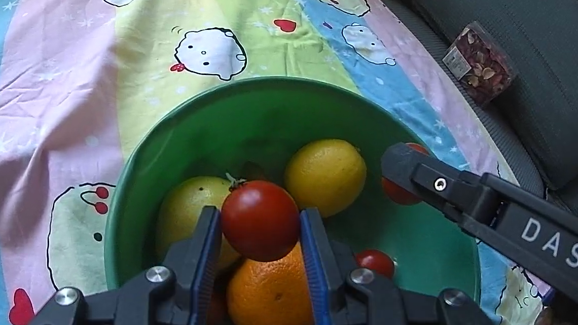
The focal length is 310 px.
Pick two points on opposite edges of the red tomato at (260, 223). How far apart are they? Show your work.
Real span ≈ 3.3 cm
Endpoints: (260, 180), (260, 261)
Span in pixels = 261 - 180 = 81 px
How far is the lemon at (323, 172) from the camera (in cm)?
20.9
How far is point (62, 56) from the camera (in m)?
0.227
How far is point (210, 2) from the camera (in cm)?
32.5
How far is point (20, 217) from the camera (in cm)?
14.8
